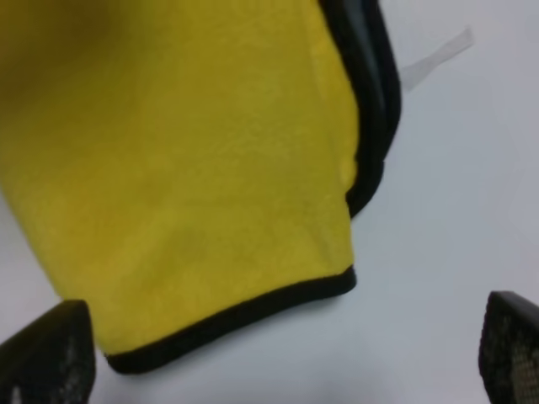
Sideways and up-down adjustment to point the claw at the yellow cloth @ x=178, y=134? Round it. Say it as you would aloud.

Left: four centimetres and up: two centimetres.

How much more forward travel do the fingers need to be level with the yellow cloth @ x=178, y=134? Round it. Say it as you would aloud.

Ten centimetres.

